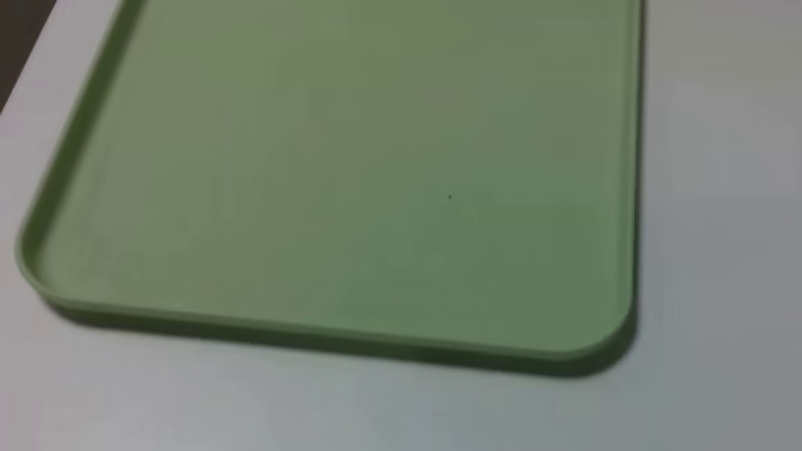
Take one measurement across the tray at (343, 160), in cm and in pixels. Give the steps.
Physical size ≈ 26.9 cm
Opposite edges: (51, 166), (637, 183)
Size in the image = √((637 − 51)² + (183 − 166)²) = 586 px
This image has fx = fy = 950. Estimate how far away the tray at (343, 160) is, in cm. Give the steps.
Distance from the camera = focal length × physical size ÷ size in the image = 950 × 26.9 ÷ 586 = 43.6 cm
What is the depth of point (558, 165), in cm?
46.1
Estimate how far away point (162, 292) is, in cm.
40.9
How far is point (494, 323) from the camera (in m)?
0.412
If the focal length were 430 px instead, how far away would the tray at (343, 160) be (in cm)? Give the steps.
Distance from the camera = focal length × physical size ÷ size in the image = 430 × 26.9 ÷ 586 = 19.7 cm
